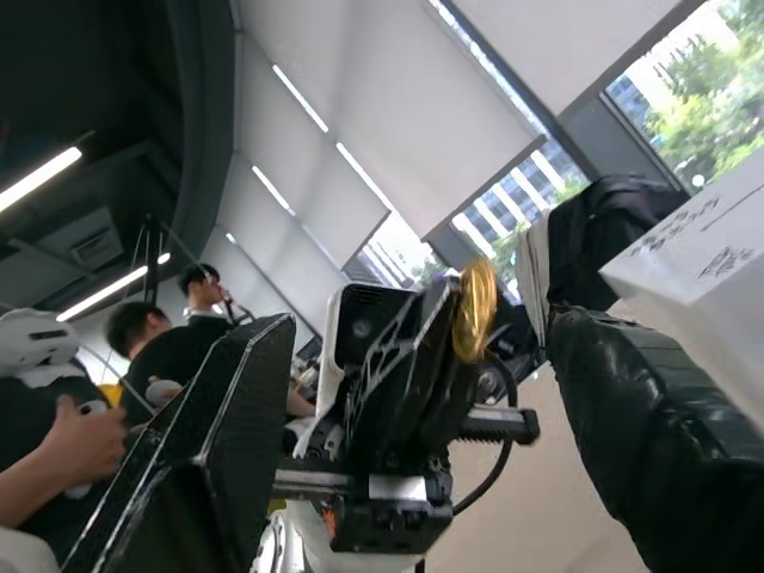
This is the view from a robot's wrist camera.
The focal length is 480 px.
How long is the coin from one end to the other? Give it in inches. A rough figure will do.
1 in
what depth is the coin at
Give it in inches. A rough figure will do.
4 in
